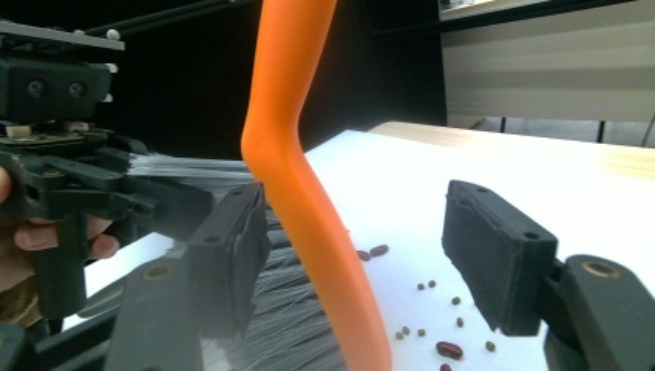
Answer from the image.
How far back from the lens is the spot at pixel (536, 74)? Reply in plain English.
Answer:
About 1.30 metres.
Determine the distance from the spot at pixel (584, 112) to the spot at pixel (213, 255). Reply in plain English.
Answer:
Roughly 1.54 metres.
What's the distance to the spot at pixel (473, 56) from the camera position? Reply in plain English.
Answer:
Somewhere near 1.45 metres.
Using depth, how far is the spot at pixel (536, 74) from the spot at pixel (473, 56)? Reply in plain English.
Answer:
About 0.27 metres apart.
The spot at pixel (447, 42) from the spot at pixel (604, 234), distance? Reply in plain English.
Answer:
About 1.47 metres apart.
The spot at pixel (597, 67) or the spot at pixel (604, 234), which one's closer? Reply in plain English.
Answer:
The closer one is the spot at pixel (604, 234).
How far back from the lens is the spot at pixel (213, 255)? Reply in plain English.
Answer:
That's 0.07 metres.
